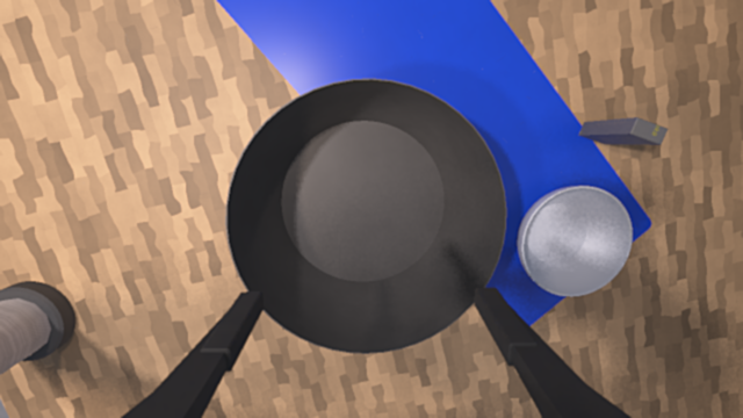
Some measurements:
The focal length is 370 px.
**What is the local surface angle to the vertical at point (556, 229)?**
90 degrees

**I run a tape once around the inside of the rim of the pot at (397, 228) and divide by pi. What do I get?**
24.1 centimetres

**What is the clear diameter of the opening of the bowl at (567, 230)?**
12.2 centimetres

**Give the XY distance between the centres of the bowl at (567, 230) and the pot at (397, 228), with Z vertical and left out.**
23.9 centimetres

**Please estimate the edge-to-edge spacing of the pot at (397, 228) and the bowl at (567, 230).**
6.1 centimetres

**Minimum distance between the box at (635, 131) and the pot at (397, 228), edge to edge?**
14.3 centimetres

